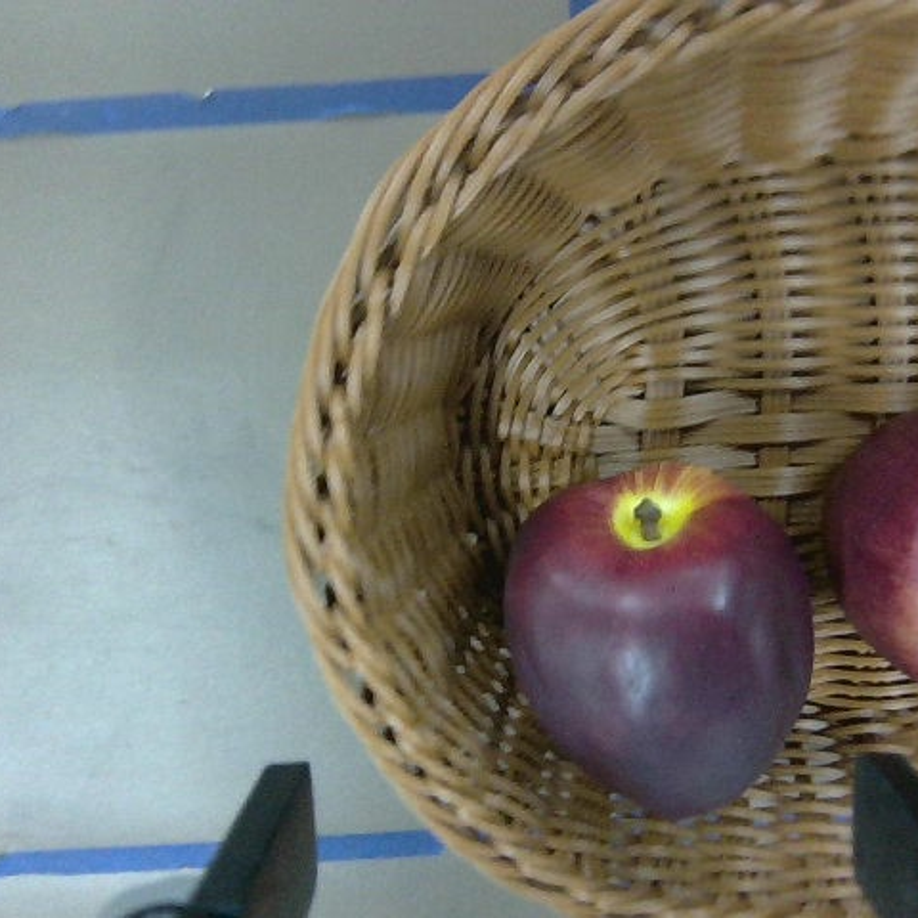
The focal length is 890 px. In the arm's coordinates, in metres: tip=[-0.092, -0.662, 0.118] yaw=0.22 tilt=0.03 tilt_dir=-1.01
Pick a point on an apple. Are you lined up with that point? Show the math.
Apple: at (658, 622)
Spot straight below the gripper: (559, 662)
Error right in the image ≈ 0.023 m
Error up in the image ≈ 0.011 m
Image right, in the arm's axes = (cos(yaw), sin(yaw)) = (cos(0.22), sin(0.22)) = (0.976, 0.218)
Image up, in the arm's axes = (-sin(yaw), cos(yaw)) = (-0.218, 0.976)
Move = error right * image right + error up * image up = 0.023 * (0.976, 0.218) + 0.011 * (-0.218, 0.976) = (0.020, 0.016) m
New position = tip + move = (-0.092, -0.662) + (0.020, 0.016) = (-0.072, -0.646) m
Length of the move = sqrt(0.020^2 + 0.016^2) = 0.026 m
Lined up (within 0.02 m)? 0.026 >= 0.02, so no
